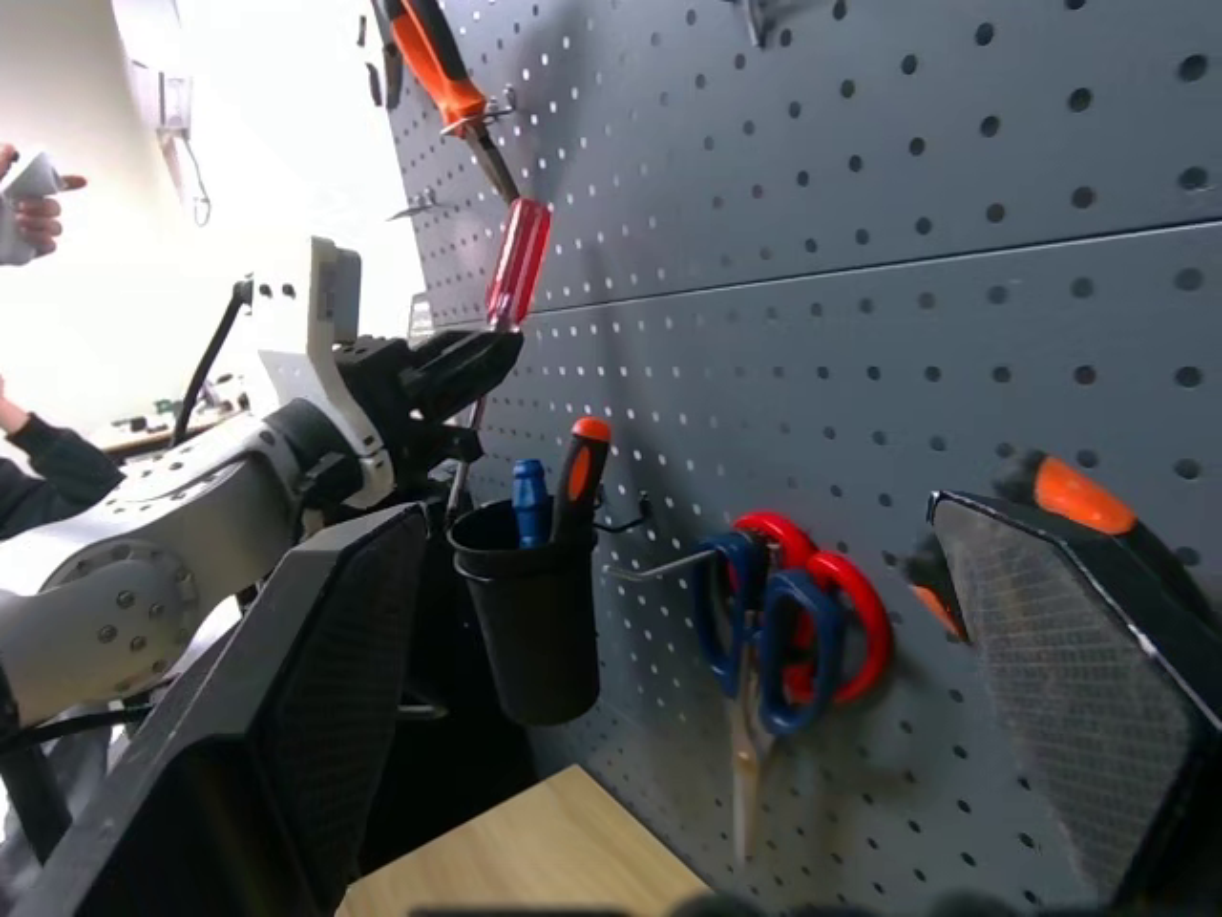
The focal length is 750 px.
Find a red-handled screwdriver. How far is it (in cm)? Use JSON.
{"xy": [592, 434], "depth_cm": 40.6}
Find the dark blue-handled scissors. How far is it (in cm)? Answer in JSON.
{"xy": [749, 602], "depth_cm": 33.2}
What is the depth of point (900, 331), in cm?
25.5
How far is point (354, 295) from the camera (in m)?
0.33
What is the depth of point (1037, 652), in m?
0.08
